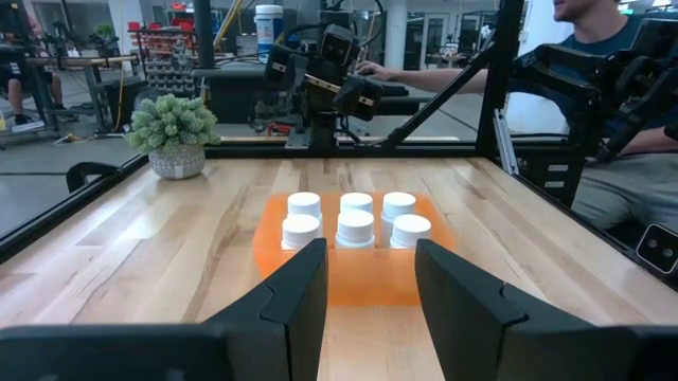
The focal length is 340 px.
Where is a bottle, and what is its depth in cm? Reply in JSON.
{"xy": [410, 223], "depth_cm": 35.9}
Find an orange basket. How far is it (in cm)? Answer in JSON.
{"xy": [373, 280], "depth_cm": 34.6}
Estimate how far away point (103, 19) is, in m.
3.523
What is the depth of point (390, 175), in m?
0.646
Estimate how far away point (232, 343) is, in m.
0.035
